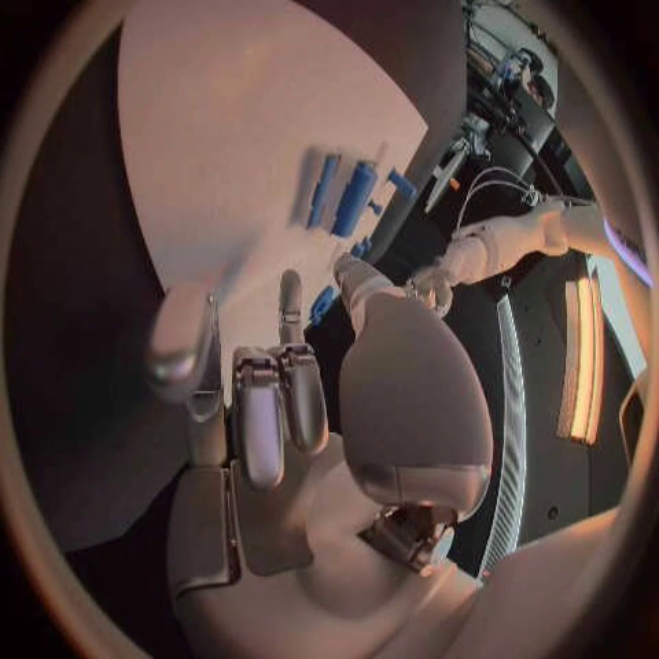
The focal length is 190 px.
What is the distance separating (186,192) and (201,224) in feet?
0.06

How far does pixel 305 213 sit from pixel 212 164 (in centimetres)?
9.3

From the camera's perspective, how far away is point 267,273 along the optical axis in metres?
0.17

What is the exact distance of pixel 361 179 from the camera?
13.3cm

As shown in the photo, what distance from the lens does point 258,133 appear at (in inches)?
2.82

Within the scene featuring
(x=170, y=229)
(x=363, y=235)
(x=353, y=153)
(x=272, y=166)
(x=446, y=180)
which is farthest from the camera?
(x=446, y=180)

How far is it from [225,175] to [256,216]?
37mm

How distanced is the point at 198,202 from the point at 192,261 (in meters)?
0.03

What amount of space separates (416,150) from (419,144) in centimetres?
1.0

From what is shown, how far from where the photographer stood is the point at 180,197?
0.201 ft

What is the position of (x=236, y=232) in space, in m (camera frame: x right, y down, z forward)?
(-0.057, -0.050, 0.106)

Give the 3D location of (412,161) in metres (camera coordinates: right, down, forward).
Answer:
(0.172, -0.263, 0.278)

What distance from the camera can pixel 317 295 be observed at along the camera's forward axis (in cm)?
34.7

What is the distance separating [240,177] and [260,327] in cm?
15.9

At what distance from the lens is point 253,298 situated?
0.566 ft

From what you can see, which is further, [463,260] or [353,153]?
[463,260]

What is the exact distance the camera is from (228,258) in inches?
4.49

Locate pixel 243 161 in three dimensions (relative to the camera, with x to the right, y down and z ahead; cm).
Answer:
(-4.3, -7.1, 7.7)

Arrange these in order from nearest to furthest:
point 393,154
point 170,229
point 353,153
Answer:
1. point 170,229
2. point 353,153
3. point 393,154

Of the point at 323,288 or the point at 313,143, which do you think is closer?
the point at 313,143

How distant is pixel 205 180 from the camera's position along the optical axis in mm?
67

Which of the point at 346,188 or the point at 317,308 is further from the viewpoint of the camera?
the point at 317,308

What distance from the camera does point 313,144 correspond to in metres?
0.10
